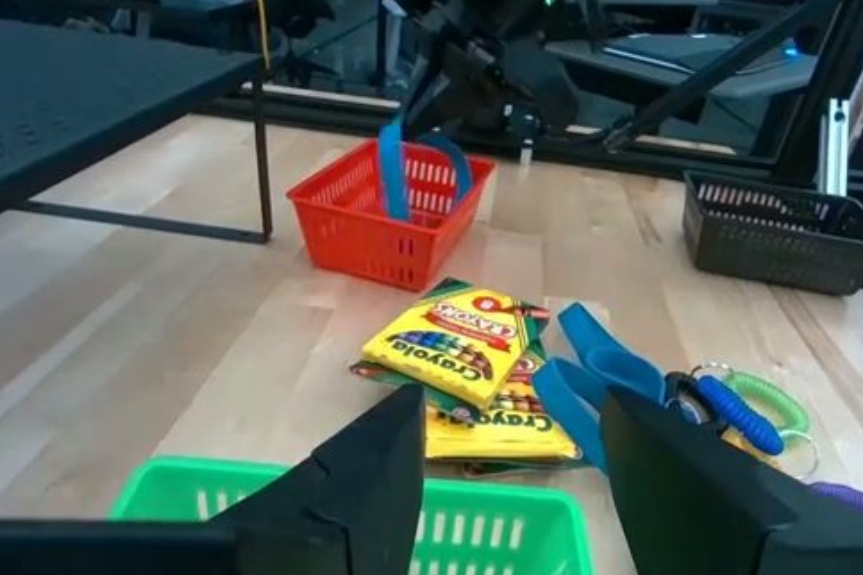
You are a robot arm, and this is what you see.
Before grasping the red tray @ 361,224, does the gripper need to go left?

Yep

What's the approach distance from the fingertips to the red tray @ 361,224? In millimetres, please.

273 millimetres

